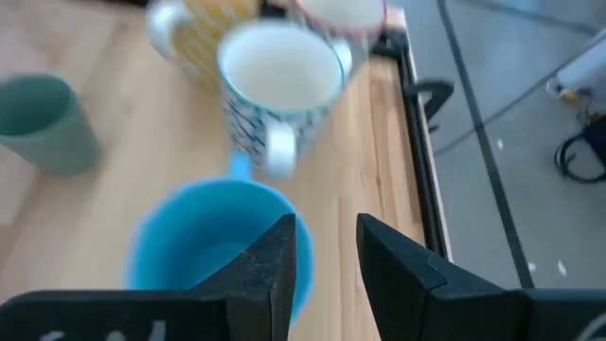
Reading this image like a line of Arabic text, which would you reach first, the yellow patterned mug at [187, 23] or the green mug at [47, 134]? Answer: The yellow patterned mug
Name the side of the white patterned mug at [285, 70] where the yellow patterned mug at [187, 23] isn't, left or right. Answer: Right
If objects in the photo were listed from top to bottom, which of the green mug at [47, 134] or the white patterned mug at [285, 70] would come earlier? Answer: The white patterned mug
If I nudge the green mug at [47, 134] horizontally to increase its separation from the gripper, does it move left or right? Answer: Left
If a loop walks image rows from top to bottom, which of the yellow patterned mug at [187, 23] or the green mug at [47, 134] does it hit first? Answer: The yellow patterned mug
